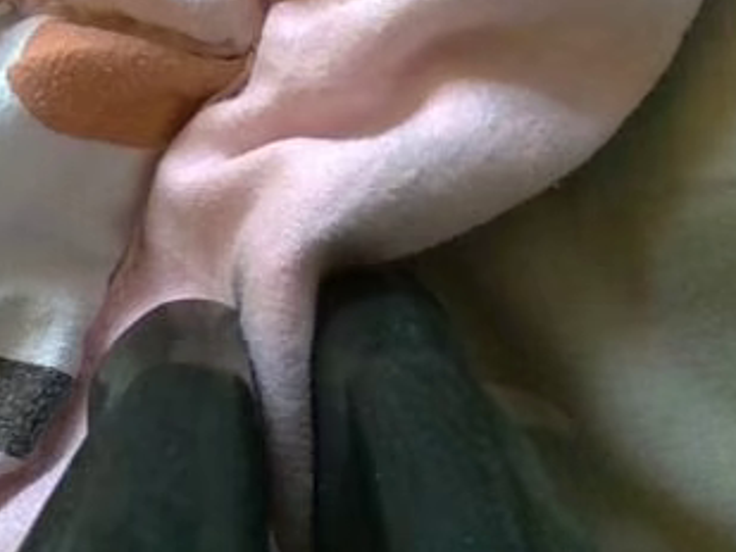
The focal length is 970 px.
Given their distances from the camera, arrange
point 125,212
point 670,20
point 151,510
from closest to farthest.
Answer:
point 151,510 < point 670,20 < point 125,212

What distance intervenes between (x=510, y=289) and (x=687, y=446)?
0.02 metres

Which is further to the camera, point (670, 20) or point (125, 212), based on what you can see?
point (125, 212)

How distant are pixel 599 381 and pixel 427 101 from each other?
3.2cm

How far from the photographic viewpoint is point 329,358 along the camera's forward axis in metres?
0.08

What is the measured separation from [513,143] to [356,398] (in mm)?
25

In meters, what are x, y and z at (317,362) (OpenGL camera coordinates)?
(-0.004, -0.007, -0.078)

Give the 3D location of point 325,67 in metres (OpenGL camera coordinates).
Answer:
(-0.004, 0.018, -0.082)

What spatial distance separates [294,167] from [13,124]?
3.1cm

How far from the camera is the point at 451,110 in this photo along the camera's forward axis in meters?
0.08

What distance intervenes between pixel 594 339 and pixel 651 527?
20 millimetres

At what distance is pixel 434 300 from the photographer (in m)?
0.08

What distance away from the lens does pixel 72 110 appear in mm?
94

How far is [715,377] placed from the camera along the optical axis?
88mm

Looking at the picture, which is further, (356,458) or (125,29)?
(125,29)

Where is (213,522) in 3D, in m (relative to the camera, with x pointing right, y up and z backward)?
(-0.010, -0.016, -0.059)

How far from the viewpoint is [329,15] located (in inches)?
3.21

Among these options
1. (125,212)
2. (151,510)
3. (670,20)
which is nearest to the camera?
(151,510)

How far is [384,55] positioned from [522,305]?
0.103 ft

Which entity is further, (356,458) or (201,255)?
(201,255)

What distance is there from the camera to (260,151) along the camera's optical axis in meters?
0.09

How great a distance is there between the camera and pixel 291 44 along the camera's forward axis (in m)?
0.08

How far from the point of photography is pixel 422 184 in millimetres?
79
